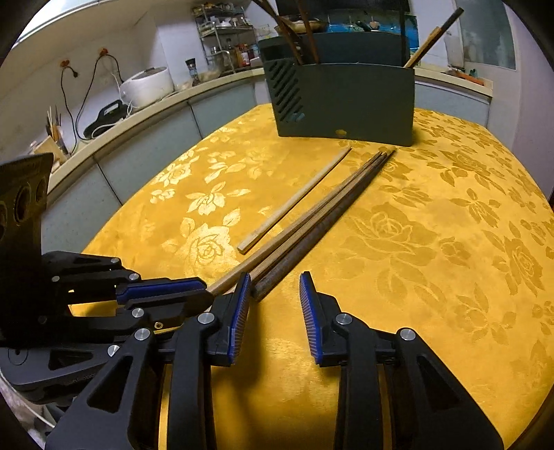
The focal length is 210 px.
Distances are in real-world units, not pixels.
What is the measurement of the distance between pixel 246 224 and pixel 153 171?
65.5 centimetres

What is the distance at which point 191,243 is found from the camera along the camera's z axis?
0.177 metres

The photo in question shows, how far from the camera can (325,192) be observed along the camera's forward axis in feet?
0.633

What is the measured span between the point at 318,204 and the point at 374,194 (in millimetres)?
56

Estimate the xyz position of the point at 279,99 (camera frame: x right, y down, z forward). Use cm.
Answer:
(0.7, -18.7, 27.1)

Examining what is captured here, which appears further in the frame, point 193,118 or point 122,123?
point 193,118

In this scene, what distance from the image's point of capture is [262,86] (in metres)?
0.945

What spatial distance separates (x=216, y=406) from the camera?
0.266 ft

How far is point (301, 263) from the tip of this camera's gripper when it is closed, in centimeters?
2.4

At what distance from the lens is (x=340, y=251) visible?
0.469 ft

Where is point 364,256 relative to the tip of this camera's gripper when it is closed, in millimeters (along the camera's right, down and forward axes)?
(59, -17, 6)

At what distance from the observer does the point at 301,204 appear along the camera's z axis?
188 mm

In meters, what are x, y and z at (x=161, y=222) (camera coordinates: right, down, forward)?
(-0.125, -0.006, 0.211)

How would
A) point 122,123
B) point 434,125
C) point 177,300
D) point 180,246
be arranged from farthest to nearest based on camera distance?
point 122,123
point 434,125
point 180,246
point 177,300

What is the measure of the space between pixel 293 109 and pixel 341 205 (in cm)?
18.7

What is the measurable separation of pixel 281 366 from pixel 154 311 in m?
0.074

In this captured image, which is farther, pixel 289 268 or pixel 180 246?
pixel 180 246

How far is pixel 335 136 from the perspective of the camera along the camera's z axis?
0.280m

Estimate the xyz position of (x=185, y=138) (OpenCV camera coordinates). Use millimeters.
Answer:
(-352, -349, 730)

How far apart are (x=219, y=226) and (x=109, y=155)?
0.600m

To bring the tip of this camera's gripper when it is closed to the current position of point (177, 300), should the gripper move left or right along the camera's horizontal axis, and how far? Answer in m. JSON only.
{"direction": "left", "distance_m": 0.057}

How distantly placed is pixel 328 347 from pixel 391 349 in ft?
0.080

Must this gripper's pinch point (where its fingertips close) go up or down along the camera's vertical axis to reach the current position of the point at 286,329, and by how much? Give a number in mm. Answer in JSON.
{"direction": "down", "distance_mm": 21}

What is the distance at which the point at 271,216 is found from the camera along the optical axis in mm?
177

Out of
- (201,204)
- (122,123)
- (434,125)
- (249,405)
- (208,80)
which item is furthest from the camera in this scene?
(208,80)

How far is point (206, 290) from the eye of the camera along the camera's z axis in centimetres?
12.2

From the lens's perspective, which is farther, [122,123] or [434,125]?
[122,123]
